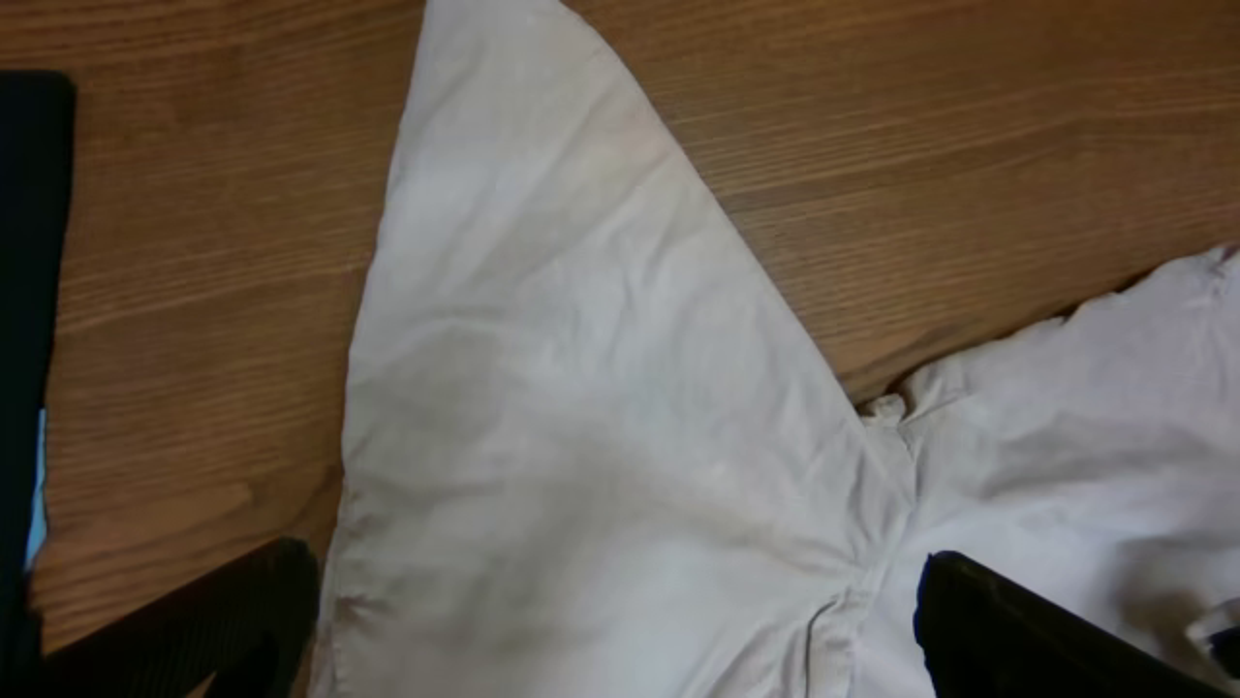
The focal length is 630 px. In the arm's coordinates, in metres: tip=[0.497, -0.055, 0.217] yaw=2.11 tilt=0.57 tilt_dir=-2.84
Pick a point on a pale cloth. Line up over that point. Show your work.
Pale cloth: at (644, 530)
Spot straight below the gripper: (552, 461)
Error right in the picture ≈ 0.044 m
Error up in the picture ≈ -0.033 m
Picture right, in the arm's axes = (cos(yaw), sin(yaw)) = (cos(2.11), sin(2.11)) = (-0.513, 0.858)
Picture up, in the arm's axes = (-sin(yaw), cos(yaw)) = (-0.858, -0.513)
Move = error right × picture right + error up × picture up = 0.044 × (-0.513, 0.858) + (-0.033) × (-0.858, -0.513) = (0.006, 0.055) m
Goal = tip + move = (0.497, -0.055) + (0.006, 0.055) = (0.503, 0.000) m
Length of the move = √(0.006² + 0.055²) = 0.055 m
Lined up before moving (within 0.02 m)? 0.055 ≥ 0.02, so no
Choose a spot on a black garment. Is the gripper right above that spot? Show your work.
Black garment: at (35, 94)
Spot straight below the gripper: (552, 461)
Error right in the picture ≈ -0.239 m
Error up in the picture ≈ 0.166 m
Picture right, in the arm's axes = (cos(yaw), sin(yaw)) = (cos(2.11), sin(2.11)) = (-0.513, 0.858)
Picture up, in the arm's axes = (-sin(yaw), cos(yaw)) = (-0.858, -0.513)
Move = error right × picture right + error up × picture up = -0.239 × (-0.513, 0.858) + 0.166 × (-0.858, -0.513) = (-0.020, -0.290) m
Goal = tip + move = (0.497, -0.055) + (-0.020, -0.290) = (0.477, -0.345) m
Length of the move = √((-0.020)² + (-0.290)²) = 0.291 m
Lined up (within 0.02 m)? 0.291 ≥ 0.02, so no
